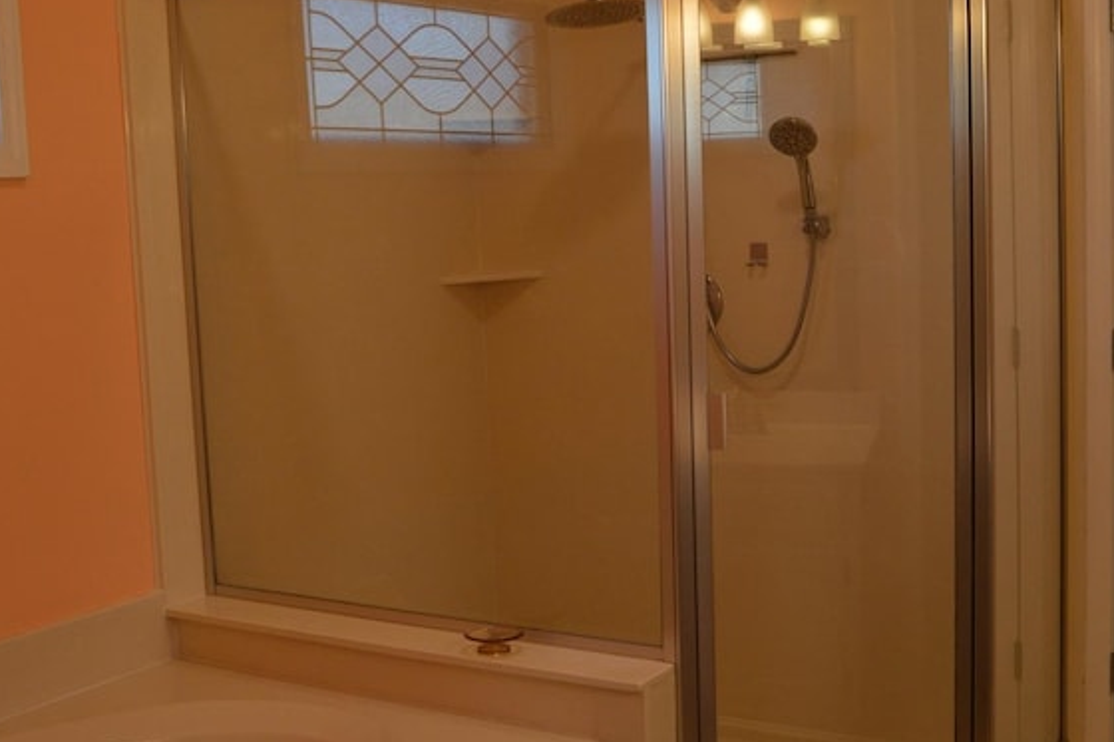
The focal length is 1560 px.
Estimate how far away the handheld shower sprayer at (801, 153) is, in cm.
286.3
